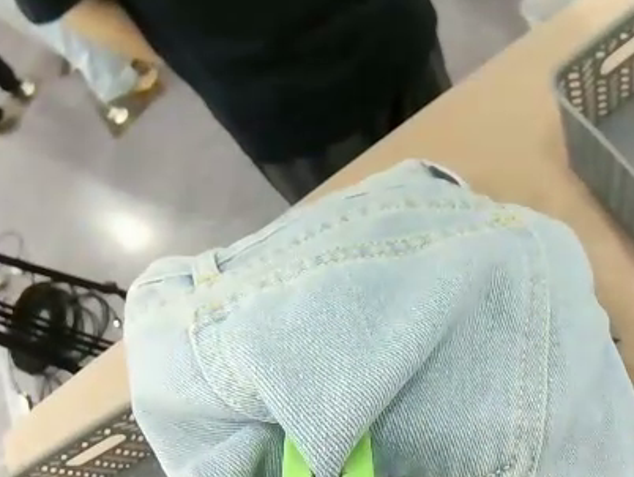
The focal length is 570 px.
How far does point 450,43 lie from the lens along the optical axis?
5.593 feet

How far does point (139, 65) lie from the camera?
7.040ft

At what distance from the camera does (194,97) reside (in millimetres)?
2048

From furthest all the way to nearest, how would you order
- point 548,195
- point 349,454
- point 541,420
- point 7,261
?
point 7,261
point 548,195
point 541,420
point 349,454

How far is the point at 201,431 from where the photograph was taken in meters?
0.132

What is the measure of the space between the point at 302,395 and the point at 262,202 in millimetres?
1657

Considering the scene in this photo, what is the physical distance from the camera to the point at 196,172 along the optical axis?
191.6 cm

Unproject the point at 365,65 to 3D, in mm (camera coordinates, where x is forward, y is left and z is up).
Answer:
(678, -59, 211)

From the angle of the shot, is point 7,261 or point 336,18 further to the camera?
point 7,261

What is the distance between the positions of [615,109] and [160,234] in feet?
5.286

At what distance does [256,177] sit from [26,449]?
1247 mm

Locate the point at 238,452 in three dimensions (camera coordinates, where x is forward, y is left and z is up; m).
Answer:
(0.129, 0.018, -0.051)

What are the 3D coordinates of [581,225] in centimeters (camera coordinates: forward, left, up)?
(50.0, -24.8, 1.5)

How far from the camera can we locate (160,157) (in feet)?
6.610

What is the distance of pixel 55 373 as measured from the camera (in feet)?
6.123

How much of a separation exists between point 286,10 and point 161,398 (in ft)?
1.702

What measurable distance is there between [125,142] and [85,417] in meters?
1.654

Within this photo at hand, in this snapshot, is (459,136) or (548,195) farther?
(459,136)

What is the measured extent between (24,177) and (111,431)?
2.210 meters

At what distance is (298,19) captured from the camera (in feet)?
1.922

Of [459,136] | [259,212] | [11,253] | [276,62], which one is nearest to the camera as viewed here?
[459,136]

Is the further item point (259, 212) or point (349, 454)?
point (259, 212)

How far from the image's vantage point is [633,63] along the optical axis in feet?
1.536
